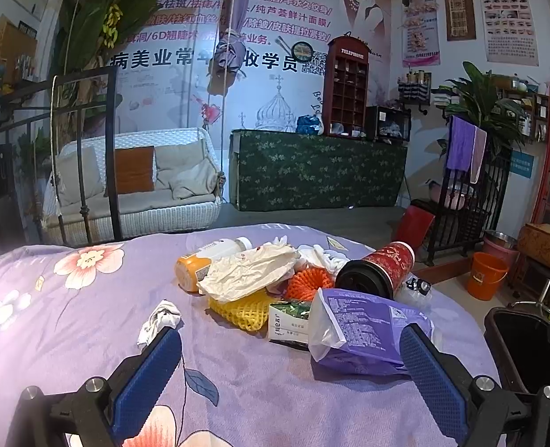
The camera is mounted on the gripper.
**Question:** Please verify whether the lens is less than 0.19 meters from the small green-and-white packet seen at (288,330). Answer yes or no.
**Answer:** No

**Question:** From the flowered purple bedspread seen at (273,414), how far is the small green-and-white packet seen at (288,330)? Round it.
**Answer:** The real-world distance between the flowered purple bedspread seen at (273,414) and the small green-and-white packet seen at (288,330) is approximately 0.11 meters.

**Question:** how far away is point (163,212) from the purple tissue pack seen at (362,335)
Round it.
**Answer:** The distance from the purple tissue pack seen at (362,335) to point (163,212) is 1.34 meters.

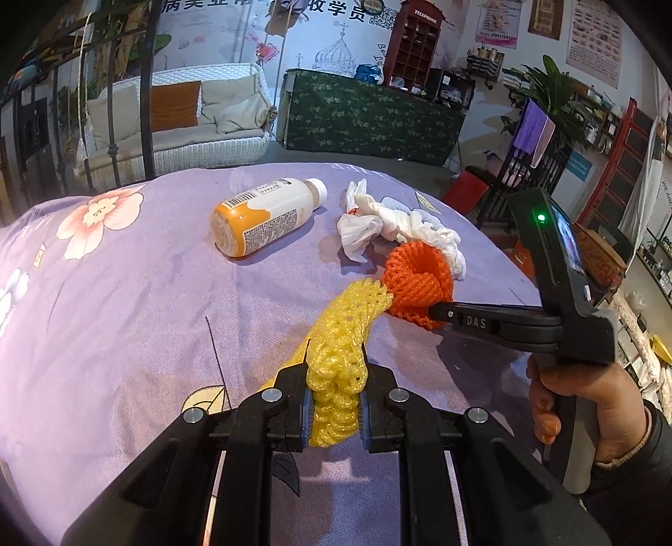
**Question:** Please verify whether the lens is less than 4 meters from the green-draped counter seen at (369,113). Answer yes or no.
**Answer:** Yes

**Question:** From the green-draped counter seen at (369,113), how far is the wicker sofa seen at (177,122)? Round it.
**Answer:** The real-world distance between the green-draped counter seen at (369,113) and the wicker sofa seen at (177,122) is approximately 1.61 meters.

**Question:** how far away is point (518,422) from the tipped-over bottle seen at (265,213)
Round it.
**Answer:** The distance from the tipped-over bottle seen at (265,213) to point (518,422) is 0.30 meters.

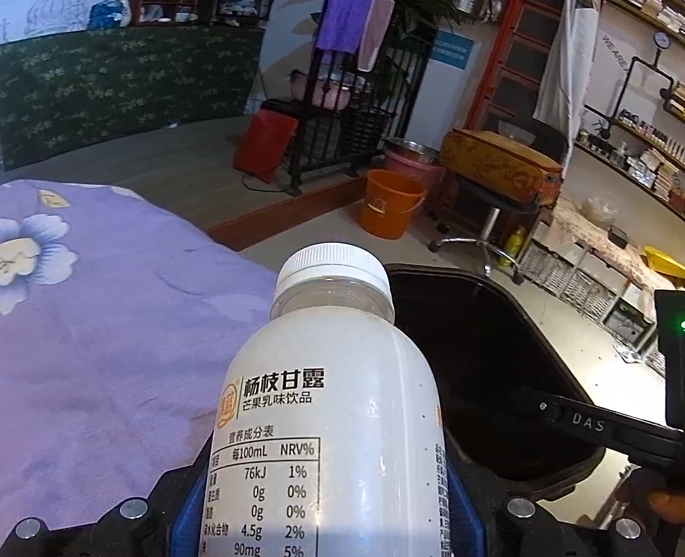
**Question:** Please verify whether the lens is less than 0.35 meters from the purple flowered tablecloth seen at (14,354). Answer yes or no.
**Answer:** Yes

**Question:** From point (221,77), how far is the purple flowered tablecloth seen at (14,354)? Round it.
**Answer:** The real-world distance between point (221,77) and the purple flowered tablecloth seen at (14,354) is approximately 2.77 meters.

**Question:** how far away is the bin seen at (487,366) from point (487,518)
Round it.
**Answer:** The distance from point (487,518) to the bin seen at (487,366) is 0.45 meters.

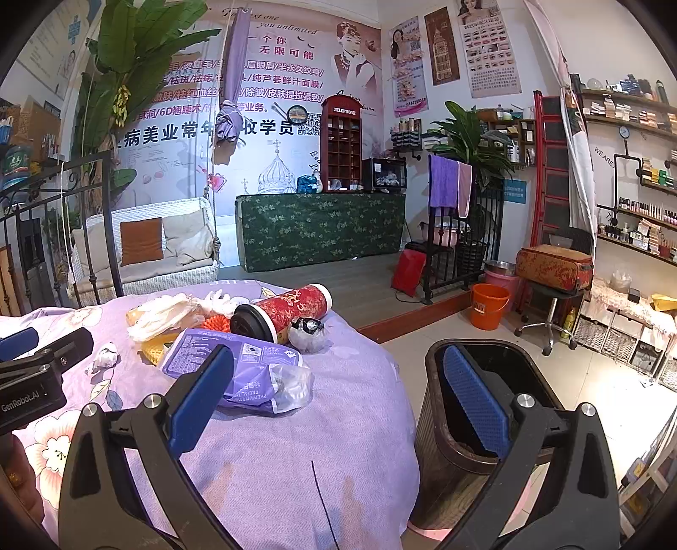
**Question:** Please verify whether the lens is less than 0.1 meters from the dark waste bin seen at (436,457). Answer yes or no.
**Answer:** No

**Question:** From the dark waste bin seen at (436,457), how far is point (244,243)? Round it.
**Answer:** The real-world distance between the dark waste bin seen at (436,457) and point (244,243) is approximately 2.38 meters.

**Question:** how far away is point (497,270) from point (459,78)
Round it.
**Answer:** The distance from point (459,78) to point (497,270) is 2.07 meters.

